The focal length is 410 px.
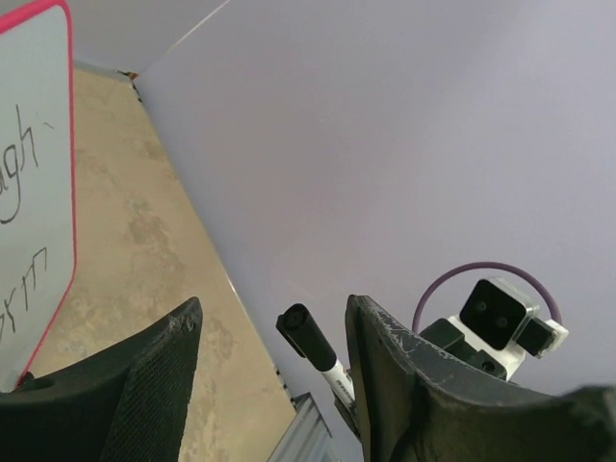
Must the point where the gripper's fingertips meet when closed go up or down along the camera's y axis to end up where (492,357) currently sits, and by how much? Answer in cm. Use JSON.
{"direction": "down", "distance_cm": 6.0}

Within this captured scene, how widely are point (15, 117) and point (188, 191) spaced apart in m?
0.578

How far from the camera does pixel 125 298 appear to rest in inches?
21.33

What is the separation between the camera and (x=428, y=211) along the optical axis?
2.269 ft

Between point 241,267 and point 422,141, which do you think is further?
point 241,267

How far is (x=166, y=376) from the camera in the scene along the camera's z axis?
99 millimetres

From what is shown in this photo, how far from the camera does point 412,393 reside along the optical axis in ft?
0.244

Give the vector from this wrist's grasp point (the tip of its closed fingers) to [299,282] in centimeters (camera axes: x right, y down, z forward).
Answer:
(-0.6, 7.1, 63.3)

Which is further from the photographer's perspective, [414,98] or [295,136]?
[295,136]

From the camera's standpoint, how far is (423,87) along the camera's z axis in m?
0.674

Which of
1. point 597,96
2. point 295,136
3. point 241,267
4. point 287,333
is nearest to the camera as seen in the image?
point 287,333

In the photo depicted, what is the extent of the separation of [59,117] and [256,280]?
1.756 feet

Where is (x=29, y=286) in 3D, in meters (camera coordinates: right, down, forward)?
(-0.229, 0.046, 0.334)

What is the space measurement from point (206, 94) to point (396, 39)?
14.48 inches

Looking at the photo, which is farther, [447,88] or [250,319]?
[250,319]

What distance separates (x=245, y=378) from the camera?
68.0 centimetres

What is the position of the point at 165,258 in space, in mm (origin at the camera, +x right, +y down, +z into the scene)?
(-225, 43, 647)

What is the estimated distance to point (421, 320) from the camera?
713 mm

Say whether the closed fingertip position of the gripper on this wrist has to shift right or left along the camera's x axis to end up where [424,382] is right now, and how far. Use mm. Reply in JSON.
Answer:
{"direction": "right", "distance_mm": 30}

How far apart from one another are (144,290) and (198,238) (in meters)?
0.187

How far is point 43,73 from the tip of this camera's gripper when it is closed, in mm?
251

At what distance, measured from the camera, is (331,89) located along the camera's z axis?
2.374 ft

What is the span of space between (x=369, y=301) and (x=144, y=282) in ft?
1.701

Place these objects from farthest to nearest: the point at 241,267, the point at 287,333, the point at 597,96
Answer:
the point at 241,267 → the point at 597,96 → the point at 287,333

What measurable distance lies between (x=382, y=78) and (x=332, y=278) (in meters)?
0.357

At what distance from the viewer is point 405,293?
0.718 metres

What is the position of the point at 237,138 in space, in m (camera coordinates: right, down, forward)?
(-0.136, -0.178, 0.793)
